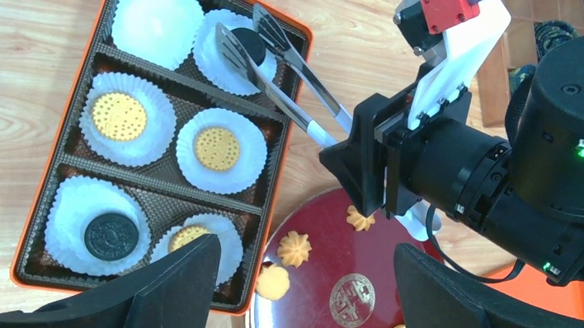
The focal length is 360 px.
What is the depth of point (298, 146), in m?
0.445
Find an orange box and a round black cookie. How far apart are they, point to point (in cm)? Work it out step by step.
Orange box: pixel (172, 201), depth ≈ 36.7 cm
Round black cookie: pixel (111, 234), depth ≈ 33.3 cm
Gap in the image plane ≈ 5.5 cm
Depth gap = 36.7 - 33.3 = 3.4 cm
Straight-line distance = sqrt(gap in the image plane^2 + depth gap^2) = sqrt(5.5^2 + 3.4^2) = 6.5 cm
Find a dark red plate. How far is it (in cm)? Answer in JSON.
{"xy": [325, 325], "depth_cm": 44.6}
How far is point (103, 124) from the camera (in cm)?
33.5
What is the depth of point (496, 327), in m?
0.069
